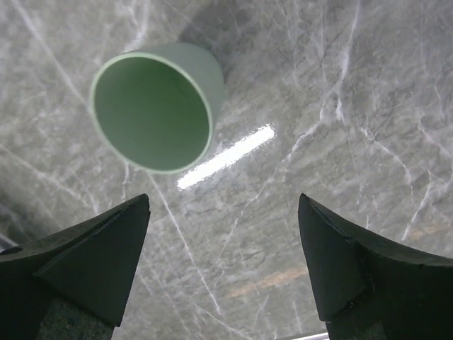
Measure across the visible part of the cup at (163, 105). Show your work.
Real size ≈ 7.5 cm
Opposite edges: (92, 83), (215, 121)
Apparent size = √((215 - 92)² + (121 - 83)²) = 129 px
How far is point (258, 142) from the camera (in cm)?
28.4
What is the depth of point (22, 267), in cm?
6.2
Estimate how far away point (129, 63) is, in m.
0.17
